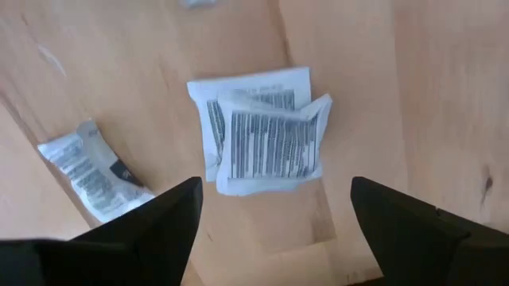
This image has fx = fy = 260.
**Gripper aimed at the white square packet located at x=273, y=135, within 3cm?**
Yes

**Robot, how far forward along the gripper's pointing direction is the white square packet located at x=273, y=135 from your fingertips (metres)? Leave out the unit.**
0.027

